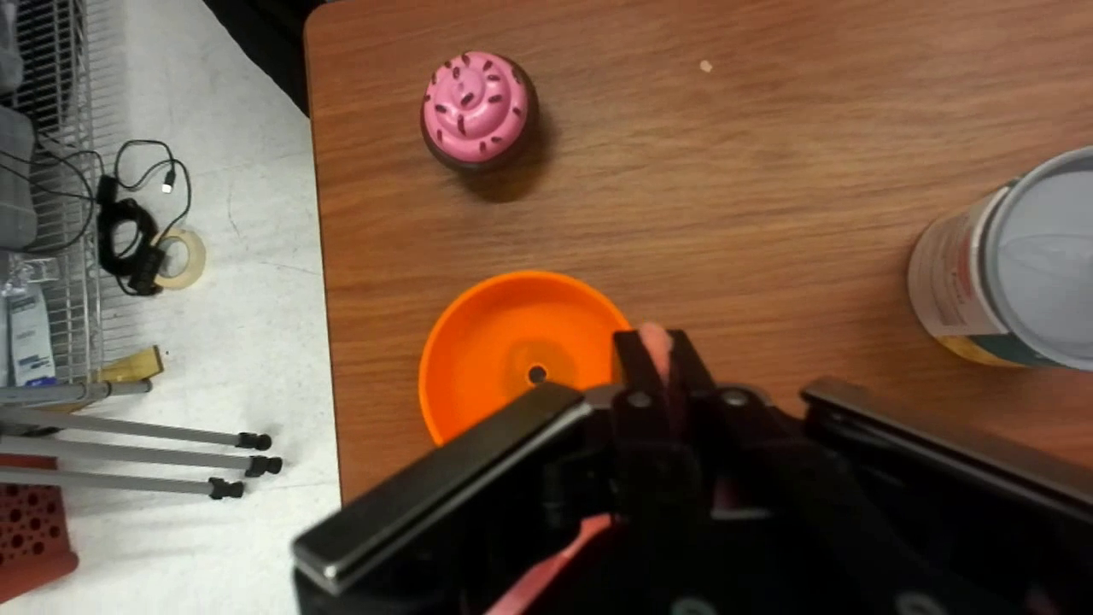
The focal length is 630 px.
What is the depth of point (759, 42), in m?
0.267
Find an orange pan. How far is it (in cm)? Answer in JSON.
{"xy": [528, 328], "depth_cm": 27.2}
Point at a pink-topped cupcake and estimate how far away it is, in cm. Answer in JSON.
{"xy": [477, 108], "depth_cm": 23.9}
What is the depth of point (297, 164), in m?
1.158
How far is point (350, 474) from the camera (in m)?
0.289
